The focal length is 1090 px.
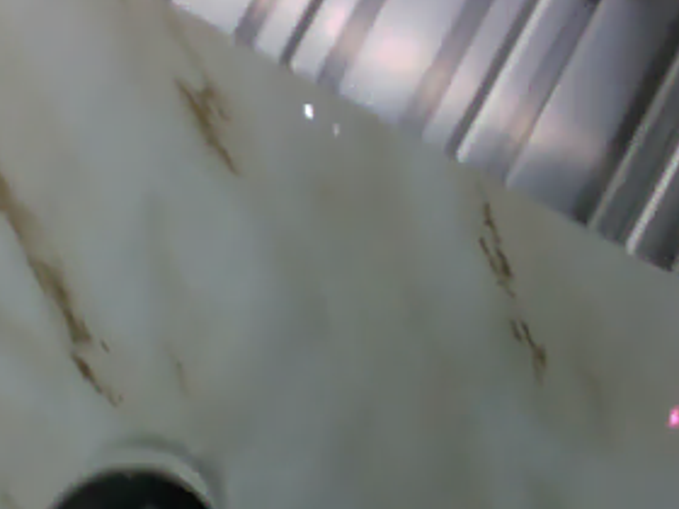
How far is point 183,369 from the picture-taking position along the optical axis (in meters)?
0.440

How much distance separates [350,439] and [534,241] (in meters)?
0.112

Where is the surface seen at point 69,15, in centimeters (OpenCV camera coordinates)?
(-11.1, -9.8, 44.6)

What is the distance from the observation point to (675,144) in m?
0.480

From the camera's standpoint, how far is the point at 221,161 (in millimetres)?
450

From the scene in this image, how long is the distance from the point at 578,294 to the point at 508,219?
0.042 metres

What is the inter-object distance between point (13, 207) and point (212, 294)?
0.292ft

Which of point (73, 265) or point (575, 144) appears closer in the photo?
point (73, 265)

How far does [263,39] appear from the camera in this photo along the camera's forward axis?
45.9 cm

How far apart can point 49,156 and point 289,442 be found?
0.501 feet

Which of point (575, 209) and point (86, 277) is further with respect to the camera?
point (575, 209)

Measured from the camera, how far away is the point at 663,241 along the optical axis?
1.559 ft

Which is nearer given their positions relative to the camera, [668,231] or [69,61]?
[69,61]

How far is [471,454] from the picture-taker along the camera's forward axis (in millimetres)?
453

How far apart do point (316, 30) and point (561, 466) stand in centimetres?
20.5

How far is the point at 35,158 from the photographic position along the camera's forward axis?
1.439ft

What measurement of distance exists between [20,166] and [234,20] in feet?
0.350

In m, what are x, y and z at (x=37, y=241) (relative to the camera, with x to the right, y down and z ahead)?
(-0.123, -0.006, 0.436)

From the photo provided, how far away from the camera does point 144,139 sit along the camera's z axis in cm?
44.6

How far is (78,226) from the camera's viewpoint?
43.9cm

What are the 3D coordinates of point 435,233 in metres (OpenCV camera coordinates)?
(0.039, -0.008, 0.460)
